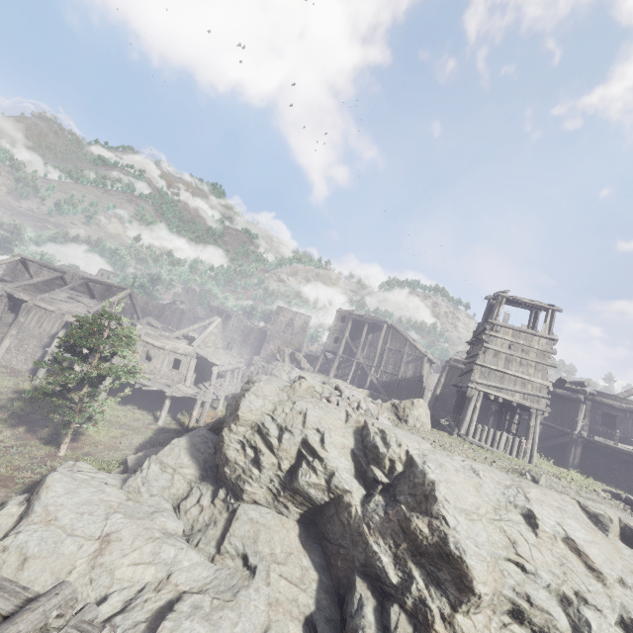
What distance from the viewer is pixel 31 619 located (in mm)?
3621

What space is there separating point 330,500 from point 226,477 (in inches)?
155

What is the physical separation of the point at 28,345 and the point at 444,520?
3208 centimetres

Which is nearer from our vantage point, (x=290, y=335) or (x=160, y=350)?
(x=160, y=350)

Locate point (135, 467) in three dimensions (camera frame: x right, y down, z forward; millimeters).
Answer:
(-8351, 6940, 14562)

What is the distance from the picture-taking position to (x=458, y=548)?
25.4 ft

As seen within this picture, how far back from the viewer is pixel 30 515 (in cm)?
972

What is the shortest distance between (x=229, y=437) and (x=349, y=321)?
28940 mm

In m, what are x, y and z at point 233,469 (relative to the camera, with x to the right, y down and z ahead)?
(-3.02, 5.59, 11.59)

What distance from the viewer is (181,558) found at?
30.6 ft

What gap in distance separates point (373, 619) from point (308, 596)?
2.10 metres

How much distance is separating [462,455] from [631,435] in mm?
14890

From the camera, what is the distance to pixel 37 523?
949 centimetres

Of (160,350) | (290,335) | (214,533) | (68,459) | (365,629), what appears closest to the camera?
(365,629)

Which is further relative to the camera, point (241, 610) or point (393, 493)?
point (393, 493)

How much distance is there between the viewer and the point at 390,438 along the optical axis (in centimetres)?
1106

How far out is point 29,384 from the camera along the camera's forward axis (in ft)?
74.6

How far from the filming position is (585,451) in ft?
67.1

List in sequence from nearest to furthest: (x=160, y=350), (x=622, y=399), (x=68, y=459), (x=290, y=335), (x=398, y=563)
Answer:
(x=398, y=563) → (x=68, y=459) → (x=622, y=399) → (x=160, y=350) → (x=290, y=335)

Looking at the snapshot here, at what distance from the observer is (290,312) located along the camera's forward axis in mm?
52750

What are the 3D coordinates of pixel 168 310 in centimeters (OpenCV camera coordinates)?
(-2228, -97, 4769)

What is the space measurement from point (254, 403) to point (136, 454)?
8.59m

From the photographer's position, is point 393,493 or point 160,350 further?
point 160,350
